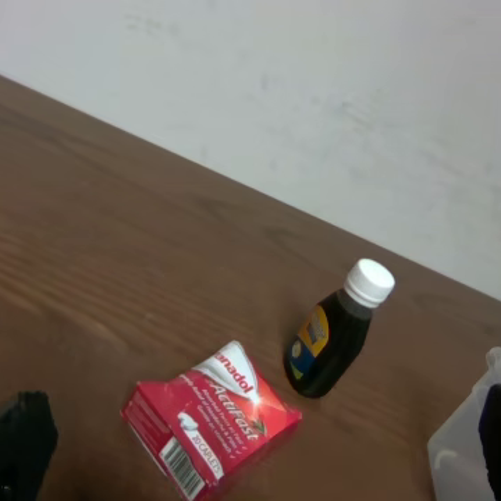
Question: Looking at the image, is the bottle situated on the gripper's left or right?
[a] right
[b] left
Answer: a

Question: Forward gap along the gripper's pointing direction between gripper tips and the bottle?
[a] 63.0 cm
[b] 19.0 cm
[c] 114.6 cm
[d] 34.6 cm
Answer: b

